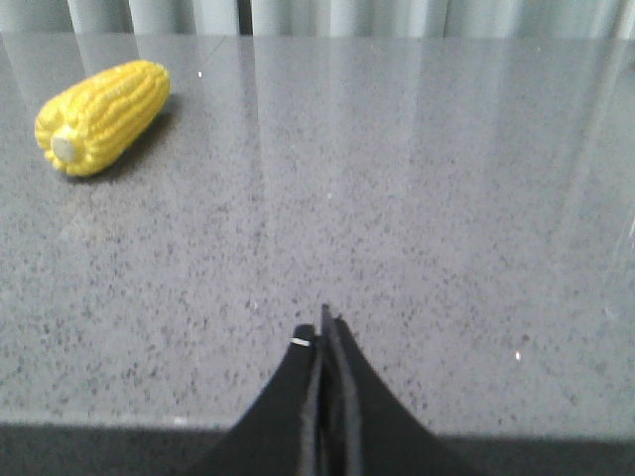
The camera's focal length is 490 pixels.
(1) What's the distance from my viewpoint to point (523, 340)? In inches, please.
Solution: Looks like 8.0 in.
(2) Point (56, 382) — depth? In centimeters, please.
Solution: It's roughly 18.3 cm from the lens.
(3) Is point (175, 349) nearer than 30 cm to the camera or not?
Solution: Yes.
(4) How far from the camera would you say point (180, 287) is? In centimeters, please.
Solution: It's about 23.0 cm away.
